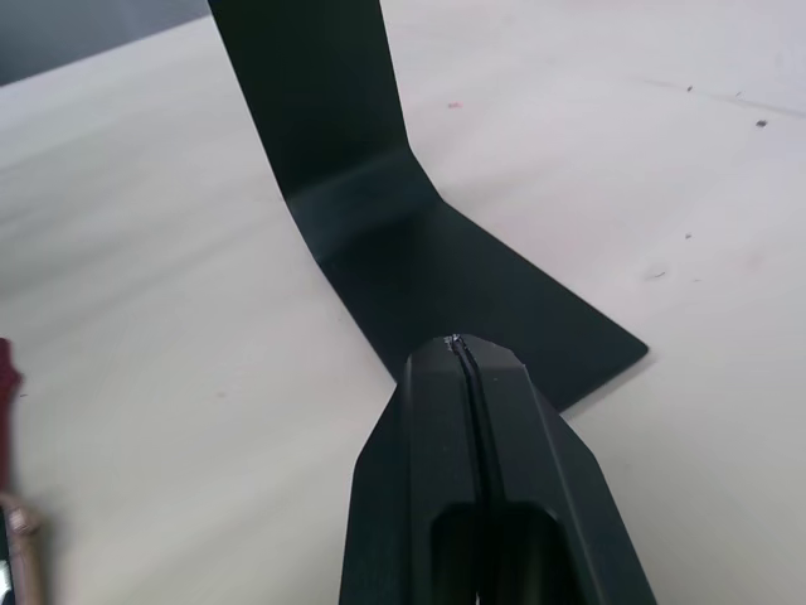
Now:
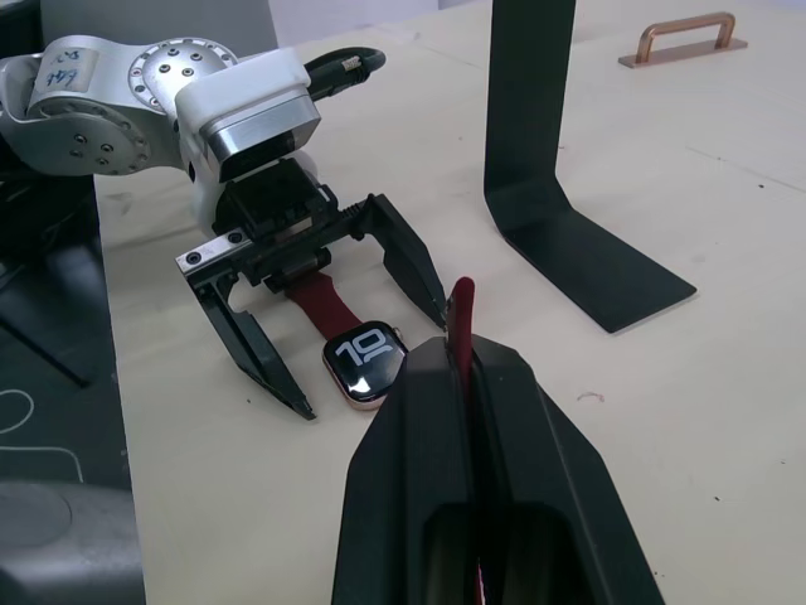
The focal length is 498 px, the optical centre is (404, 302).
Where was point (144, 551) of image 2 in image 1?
out of view
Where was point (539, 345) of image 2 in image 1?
hidden
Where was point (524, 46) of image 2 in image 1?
out of view
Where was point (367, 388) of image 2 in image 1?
out of view
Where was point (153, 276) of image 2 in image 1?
out of view
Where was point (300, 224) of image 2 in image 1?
out of view
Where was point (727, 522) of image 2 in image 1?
out of view
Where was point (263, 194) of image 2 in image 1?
out of view
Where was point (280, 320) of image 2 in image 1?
out of view
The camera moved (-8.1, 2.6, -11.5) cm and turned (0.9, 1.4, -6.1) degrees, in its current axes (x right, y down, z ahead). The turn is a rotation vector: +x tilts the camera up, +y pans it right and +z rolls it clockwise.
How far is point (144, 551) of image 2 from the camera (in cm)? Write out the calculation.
In image 1: out of view, so can't triangulate
Depth by eye ≈ 17.7 cm
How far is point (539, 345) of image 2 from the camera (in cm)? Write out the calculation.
In image 1: hidden, so can't triangulate
Depth by eye ≈ 23.3 cm
